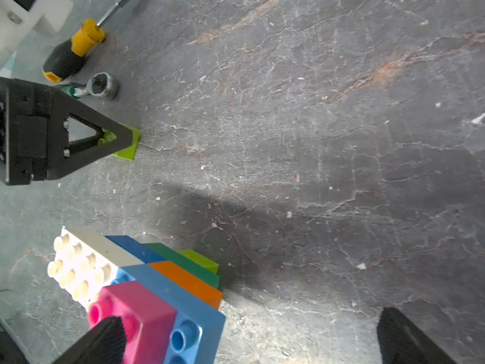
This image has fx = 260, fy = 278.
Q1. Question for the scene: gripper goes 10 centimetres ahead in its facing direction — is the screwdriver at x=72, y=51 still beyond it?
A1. Yes.

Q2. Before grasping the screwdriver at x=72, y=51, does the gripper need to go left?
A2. Yes.

